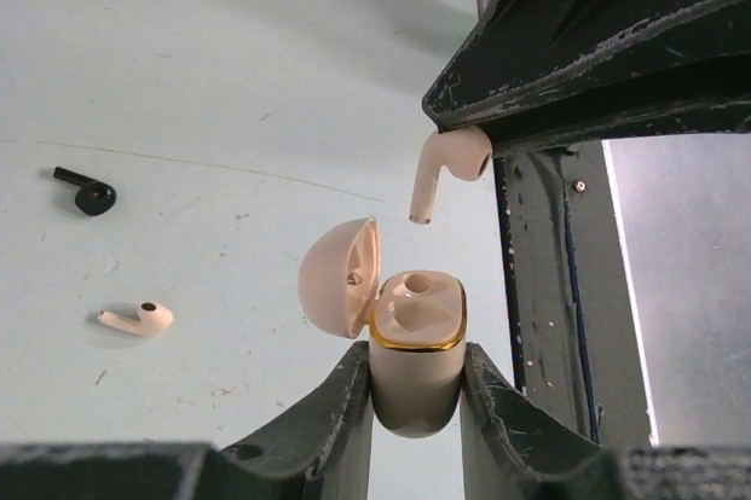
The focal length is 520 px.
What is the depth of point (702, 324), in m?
0.472
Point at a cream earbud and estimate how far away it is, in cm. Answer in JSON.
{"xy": [456, 150], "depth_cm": 14.3}
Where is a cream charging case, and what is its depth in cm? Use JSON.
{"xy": [414, 313], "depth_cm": 12.2}
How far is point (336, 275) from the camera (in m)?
0.112
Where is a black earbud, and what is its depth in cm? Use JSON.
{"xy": [97, 196], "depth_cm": 25.6}
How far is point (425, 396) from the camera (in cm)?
11.7
